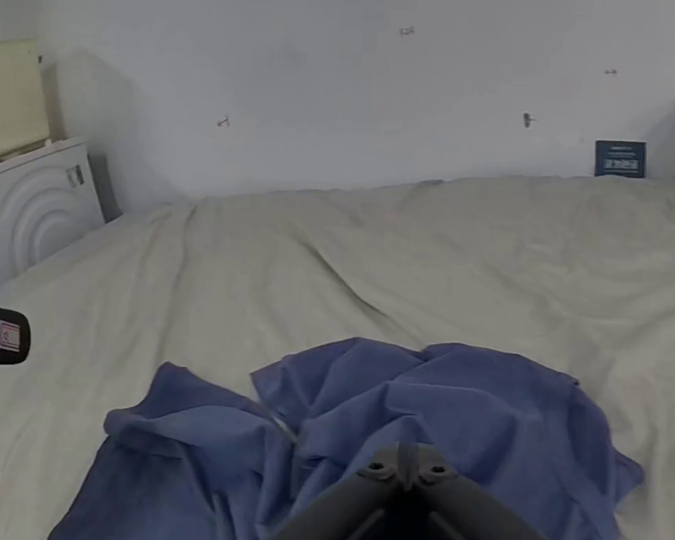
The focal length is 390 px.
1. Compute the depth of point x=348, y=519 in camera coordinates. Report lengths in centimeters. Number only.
7.2
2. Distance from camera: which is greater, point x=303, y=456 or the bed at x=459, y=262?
bed at x=459, y=262
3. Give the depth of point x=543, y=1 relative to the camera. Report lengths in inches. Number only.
32.9
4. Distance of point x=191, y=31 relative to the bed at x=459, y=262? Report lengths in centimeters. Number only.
123.2
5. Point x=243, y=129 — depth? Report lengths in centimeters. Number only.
126.0
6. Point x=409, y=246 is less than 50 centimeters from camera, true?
No.
